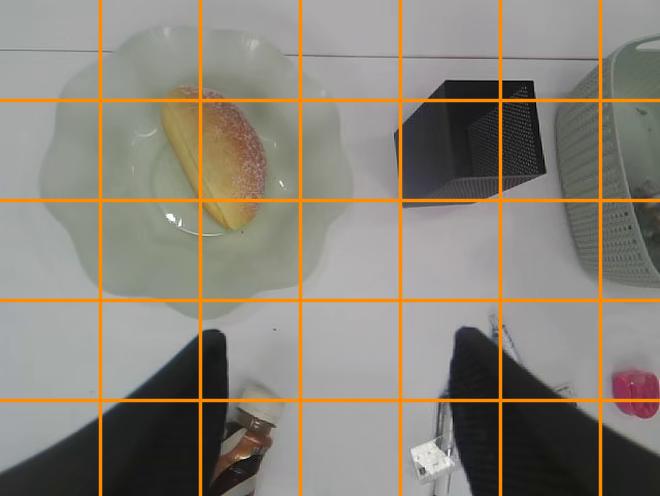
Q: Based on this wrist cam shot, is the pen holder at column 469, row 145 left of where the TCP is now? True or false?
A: false
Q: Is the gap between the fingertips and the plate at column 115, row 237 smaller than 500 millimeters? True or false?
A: true
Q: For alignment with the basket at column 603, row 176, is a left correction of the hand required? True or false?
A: false
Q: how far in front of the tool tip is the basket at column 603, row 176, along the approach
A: I'd say 313 millimeters.
